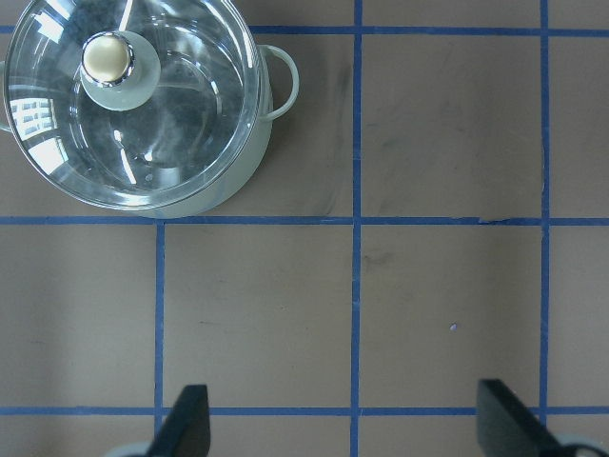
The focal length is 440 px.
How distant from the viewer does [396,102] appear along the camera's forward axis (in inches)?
21.47

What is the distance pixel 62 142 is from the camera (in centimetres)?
43.8

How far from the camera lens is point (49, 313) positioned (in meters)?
0.544

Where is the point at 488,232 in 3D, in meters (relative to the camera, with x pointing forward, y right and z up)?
(0.547, 0.222, -0.009)

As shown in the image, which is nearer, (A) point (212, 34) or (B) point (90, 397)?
(A) point (212, 34)

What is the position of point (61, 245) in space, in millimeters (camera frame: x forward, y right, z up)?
(544, -309, -24)

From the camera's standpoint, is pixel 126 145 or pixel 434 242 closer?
pixel 126 145

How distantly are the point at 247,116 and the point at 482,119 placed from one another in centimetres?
30.5

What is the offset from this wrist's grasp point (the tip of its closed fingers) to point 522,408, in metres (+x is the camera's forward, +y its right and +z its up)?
(-0.037, 0.049, 0.009)

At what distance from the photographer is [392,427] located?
21.54 inches

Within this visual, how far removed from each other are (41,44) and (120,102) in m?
0.131

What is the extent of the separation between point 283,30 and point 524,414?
52.3cm

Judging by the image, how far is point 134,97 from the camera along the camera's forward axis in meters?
0.375

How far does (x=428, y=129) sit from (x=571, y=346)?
12.78 inches

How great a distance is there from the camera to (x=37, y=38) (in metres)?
0.420

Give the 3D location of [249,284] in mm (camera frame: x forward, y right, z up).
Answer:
(545, -75, -73)

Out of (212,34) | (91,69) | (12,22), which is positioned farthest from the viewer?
(12,22)

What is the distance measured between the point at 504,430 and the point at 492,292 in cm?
45.6

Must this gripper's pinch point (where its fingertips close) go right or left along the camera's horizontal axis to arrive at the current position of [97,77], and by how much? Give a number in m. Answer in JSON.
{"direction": "left", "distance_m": 0.181}

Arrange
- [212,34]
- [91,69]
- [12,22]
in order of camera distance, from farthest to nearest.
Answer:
[12,22], [212,34], [91,69]

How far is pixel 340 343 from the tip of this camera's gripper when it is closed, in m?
0.397

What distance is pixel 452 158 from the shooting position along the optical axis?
54.6cm

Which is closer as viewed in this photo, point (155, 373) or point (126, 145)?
point (126, 145)

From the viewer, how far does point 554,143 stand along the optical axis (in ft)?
1.794

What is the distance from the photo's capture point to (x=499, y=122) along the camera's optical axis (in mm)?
546

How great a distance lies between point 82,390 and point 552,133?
0.667 meters

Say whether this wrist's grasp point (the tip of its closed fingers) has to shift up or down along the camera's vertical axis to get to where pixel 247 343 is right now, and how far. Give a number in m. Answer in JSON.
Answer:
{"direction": "down", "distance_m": 0.086}
